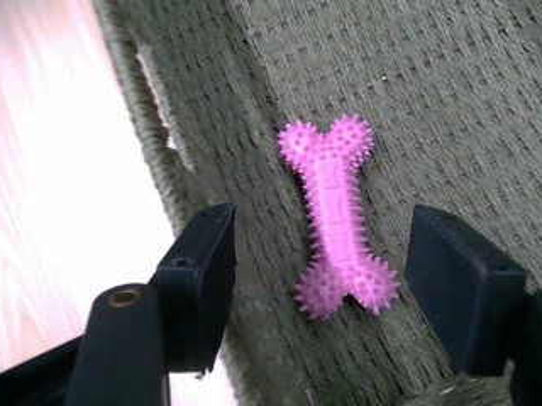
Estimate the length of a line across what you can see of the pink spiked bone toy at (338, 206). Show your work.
Real size ~ 9.7 cm
Edges: (330, 127), (347, 293)
Apparent size = sqrt((347 - 330)**2 + (293 - 127)**2) = 167 px
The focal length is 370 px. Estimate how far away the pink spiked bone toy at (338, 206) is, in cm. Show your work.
Depth = focal length * real size / apparent size = 370 * 9.7 / 167 = 21.5 cm
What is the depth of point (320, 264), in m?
0.206
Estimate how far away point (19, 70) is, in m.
0.291
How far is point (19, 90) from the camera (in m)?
0.288
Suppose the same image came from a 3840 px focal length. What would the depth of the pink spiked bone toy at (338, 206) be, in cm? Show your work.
Depth = focal length * real size / apparent size = 3840 * 9.7 / 167 = 223.0 cm
